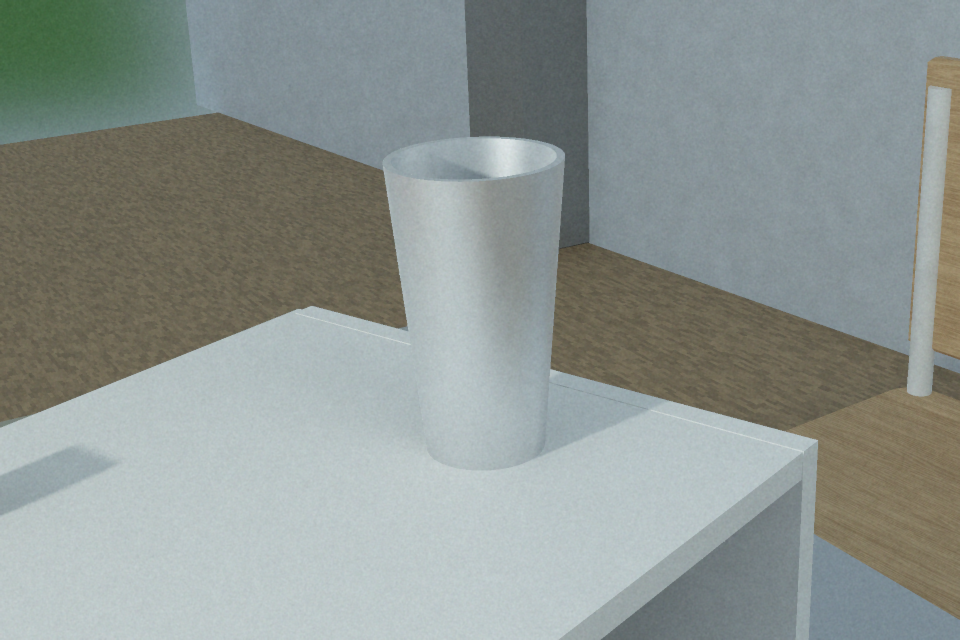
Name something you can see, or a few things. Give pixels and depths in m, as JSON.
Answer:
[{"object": "cup", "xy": [479, 290], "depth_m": 0.505}]

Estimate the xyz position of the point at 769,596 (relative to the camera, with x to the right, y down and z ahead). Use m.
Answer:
(0.116, 0.111, 0.572)

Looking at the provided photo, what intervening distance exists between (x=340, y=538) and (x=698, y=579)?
6.85 inches

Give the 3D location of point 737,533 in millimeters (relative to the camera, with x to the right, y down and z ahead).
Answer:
(103, 86, 573)

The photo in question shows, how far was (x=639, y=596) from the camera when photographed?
463 millimetres

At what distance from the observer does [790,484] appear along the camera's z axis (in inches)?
21.20

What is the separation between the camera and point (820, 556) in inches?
31.20

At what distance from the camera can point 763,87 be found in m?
3.14

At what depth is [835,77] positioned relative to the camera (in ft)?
9.73

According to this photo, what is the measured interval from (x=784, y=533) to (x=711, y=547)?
7.2 centimetres

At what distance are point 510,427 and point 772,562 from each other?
12.3 cm

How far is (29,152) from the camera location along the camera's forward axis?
198.22 inches

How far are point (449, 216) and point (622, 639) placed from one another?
23.5 cm

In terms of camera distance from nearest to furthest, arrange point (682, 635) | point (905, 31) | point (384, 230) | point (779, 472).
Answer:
point (779, 472) < point (682, 635) < point (905, 31) < point (384, 230)

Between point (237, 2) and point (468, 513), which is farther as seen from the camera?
point (237, 2)

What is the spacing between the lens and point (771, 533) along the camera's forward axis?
562 mm

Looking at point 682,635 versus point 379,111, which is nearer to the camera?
point 682,635

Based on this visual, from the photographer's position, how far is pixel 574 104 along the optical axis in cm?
363.8
